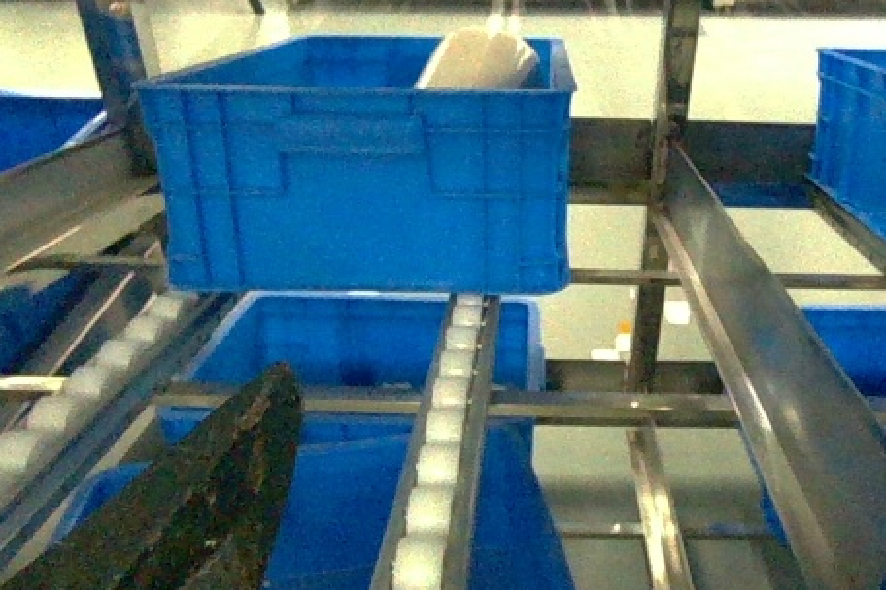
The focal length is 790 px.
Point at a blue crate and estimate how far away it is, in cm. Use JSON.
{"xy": [360, 160], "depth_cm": 57.4}
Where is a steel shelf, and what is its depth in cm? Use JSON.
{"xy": [679, 78], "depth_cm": 93.0}
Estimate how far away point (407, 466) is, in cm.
44.4
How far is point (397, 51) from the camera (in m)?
0.932
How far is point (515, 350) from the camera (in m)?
1.069
